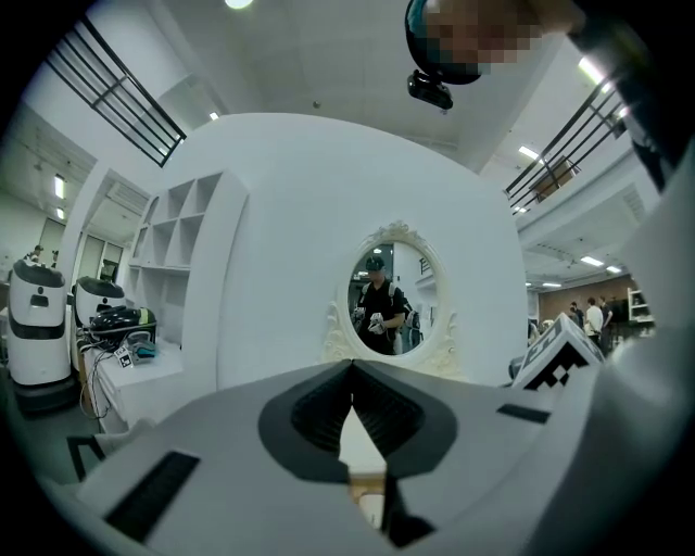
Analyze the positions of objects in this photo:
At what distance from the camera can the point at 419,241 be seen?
0.77m

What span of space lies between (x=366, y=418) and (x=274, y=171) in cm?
140.1

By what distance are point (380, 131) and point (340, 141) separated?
35.0cm

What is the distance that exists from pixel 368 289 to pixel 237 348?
2.650ft

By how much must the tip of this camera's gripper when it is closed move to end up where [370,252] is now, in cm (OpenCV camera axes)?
(10.8, -18.3, 70.5)

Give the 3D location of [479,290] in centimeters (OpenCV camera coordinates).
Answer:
(70.0, 6.7, 73.5)

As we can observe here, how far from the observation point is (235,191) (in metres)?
0.87

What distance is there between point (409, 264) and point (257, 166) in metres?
1.34

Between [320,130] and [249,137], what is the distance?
0.78 m

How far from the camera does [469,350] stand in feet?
2.20

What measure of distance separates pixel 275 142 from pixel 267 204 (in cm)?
70.8

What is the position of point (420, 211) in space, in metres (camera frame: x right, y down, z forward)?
(0.420, -0.386, 0.861)

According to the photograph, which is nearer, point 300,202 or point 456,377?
point 456,377

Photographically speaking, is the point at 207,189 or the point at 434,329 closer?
the point at 434,329

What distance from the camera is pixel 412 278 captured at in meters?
0.80

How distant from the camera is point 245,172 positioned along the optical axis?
3.462 ft

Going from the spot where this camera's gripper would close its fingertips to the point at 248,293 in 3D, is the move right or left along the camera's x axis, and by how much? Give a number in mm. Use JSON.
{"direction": "left", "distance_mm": 575}

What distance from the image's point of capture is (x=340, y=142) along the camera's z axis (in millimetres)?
1036

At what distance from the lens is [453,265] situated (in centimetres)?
77.6

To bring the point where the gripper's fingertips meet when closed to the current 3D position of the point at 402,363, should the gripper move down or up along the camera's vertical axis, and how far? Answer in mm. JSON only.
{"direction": "down", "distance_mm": 332}

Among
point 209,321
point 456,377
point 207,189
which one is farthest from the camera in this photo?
point 207,189

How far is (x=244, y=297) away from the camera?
0.84m

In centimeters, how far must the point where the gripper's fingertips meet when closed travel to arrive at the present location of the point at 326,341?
66.0

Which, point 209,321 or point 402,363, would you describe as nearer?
point 402,363

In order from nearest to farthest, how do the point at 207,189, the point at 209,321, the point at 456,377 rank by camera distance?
the point at 456,377, the point at 209,321, the point at 207,189

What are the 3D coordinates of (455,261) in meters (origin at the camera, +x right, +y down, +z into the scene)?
(0.573, -0.090, 0.780)

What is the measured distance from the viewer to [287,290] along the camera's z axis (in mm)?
829
